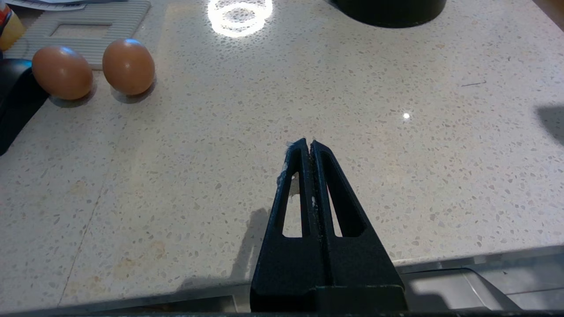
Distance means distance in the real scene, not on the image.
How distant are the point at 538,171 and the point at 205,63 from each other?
311 mm

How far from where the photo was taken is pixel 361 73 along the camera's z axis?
11.23 inches

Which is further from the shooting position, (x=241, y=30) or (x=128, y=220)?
(x=241, y=30)

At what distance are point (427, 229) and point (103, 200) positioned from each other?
9.46 inches

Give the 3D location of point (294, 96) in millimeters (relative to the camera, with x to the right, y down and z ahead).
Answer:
(12, -61, 271)

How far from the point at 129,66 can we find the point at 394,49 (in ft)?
0.858

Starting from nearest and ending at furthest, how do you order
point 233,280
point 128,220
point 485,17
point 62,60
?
point 233,280 → point 128,220 → point 62,60 → point 485,17

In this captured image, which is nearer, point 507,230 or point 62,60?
point 507,230

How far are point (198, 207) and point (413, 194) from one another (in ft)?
0.529

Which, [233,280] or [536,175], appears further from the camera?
[536,175]

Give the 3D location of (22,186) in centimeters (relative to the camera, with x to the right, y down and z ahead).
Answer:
(-20.8, 2.0, 22.8)

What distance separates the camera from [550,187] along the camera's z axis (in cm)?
21.4

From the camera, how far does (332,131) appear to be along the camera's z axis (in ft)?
0.815

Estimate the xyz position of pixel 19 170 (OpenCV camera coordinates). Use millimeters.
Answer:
(-217, 8, 236)

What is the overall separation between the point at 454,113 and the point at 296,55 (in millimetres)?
162

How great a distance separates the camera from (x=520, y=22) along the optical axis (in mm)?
321

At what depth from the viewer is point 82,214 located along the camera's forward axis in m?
0.214

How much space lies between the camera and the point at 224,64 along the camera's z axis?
0.299 meters

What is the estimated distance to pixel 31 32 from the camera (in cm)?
33.1

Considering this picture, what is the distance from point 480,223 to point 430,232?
0.124ft

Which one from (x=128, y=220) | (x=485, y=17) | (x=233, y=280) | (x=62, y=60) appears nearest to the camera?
(x=233, y=280)

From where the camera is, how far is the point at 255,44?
0.315 meters

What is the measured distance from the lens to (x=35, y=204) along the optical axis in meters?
0.219
